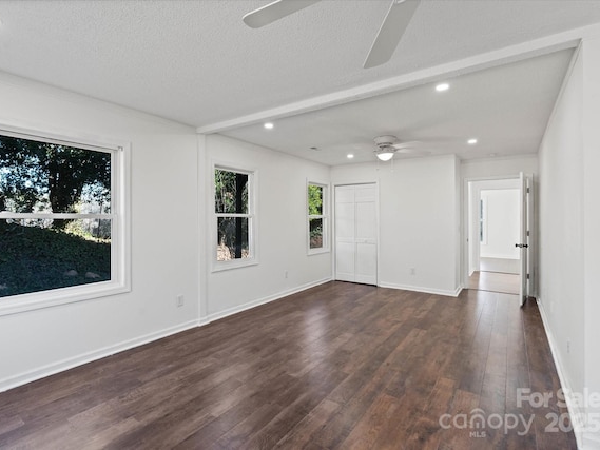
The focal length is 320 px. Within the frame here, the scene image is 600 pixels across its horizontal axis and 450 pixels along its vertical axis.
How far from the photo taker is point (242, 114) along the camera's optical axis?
3604 mm

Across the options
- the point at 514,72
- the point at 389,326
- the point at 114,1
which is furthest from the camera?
the point at 389,326

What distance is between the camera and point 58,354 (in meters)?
2.81

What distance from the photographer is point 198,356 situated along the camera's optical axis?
3145mm

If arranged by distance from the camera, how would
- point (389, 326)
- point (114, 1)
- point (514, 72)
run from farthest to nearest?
point (389, 326) > point (514, 72) > point (114, 1)

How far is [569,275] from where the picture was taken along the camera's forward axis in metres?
2.57

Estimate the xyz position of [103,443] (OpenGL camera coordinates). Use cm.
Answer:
(-120, -133, -192)

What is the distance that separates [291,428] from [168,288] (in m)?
2.30

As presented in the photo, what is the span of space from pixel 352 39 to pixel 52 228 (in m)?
3.01

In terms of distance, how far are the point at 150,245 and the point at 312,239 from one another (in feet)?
12.0

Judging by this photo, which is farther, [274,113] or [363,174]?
[363,174]

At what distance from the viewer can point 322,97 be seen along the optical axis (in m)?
3.08

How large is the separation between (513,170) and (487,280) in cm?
258

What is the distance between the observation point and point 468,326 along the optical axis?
161 inches

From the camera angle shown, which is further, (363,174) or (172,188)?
(363,174)

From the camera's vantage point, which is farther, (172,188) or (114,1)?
(172,188)

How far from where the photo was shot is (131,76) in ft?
8.57

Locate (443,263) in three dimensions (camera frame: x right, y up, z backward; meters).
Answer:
(2.50, -0.68, -5.75)

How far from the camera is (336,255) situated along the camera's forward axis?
7064 millimetres

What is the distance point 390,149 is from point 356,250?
284 centimetres

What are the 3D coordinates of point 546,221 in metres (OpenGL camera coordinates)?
(3.14, 0.04, -4.25)

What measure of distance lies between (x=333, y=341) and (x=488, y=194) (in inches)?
381

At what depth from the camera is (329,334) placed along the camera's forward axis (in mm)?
3770
